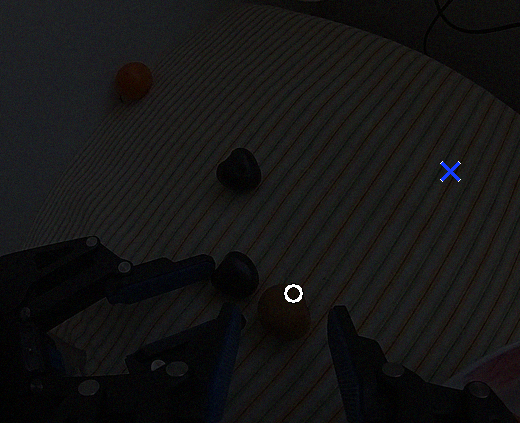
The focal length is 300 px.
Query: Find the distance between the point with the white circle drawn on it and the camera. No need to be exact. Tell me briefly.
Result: Estimated at 0.13 meters.
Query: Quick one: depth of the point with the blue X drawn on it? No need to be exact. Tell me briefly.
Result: Around 0.14 meters.
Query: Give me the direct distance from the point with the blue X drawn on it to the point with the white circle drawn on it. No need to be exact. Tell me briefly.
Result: About 0.11 meters.
